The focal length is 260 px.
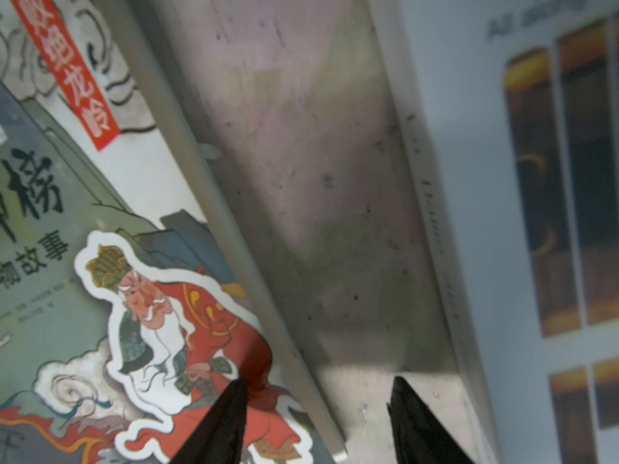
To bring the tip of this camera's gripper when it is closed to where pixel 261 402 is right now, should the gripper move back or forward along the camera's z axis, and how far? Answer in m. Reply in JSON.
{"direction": "forward", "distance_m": 0.018}

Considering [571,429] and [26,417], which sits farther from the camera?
[26,417]

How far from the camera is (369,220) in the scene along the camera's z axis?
0.308ft

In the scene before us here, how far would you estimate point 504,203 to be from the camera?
0.211ft

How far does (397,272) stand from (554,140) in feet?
0.181

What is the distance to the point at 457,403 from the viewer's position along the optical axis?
10.6cm

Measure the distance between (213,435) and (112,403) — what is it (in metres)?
0.084

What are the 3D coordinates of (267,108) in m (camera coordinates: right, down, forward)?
(-0.014, -0.038, 0.088)

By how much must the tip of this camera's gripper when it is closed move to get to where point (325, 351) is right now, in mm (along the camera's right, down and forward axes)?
(7, -7, 14)

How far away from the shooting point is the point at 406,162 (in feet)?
0.291

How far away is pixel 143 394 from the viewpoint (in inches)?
4.47

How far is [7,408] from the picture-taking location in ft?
0.398

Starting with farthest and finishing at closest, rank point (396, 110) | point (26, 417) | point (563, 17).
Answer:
1. point (26, 417)
2. point (396, 110)
3. point (563, 17)

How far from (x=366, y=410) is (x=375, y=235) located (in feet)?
0.242

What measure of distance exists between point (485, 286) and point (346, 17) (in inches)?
3.29

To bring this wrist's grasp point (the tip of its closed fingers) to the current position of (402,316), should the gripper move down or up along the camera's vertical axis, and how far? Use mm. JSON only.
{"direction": "up", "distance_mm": 23}

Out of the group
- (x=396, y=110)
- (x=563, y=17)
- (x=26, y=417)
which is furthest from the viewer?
(x=26, y=417)

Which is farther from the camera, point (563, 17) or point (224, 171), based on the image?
point (224, 171)

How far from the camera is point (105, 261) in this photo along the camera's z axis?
10.0cm

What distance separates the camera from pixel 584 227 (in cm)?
6.4

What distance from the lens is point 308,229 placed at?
96 millimetres

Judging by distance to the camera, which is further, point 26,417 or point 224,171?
point 26,417

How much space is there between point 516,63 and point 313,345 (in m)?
0.102

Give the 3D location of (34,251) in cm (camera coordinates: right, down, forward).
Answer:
(-10.5, 0.7, 10.1)

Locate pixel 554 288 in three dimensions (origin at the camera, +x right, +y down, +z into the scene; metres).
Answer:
(0.065, 0.014, 0.068)

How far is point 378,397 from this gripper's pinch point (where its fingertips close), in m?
0.036

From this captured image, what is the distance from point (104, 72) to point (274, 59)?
2.11 inches
